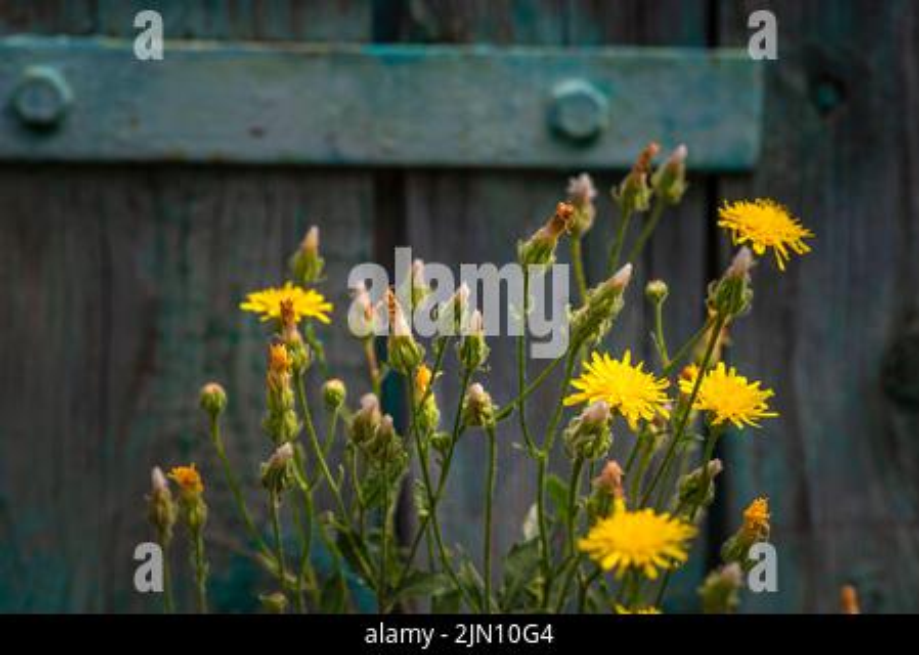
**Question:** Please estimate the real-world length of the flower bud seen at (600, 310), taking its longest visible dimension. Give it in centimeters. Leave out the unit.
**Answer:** 2.5

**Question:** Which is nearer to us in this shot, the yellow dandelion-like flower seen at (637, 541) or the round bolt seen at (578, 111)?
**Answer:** yellow dandelion-like flower

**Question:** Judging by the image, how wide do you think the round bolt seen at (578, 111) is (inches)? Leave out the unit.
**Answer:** 0.8

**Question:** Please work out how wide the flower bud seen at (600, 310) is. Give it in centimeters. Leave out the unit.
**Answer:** 0.8

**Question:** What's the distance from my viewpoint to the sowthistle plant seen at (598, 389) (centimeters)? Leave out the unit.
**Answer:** 64.2

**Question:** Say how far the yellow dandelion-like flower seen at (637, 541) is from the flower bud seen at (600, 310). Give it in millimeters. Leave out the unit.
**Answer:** 80

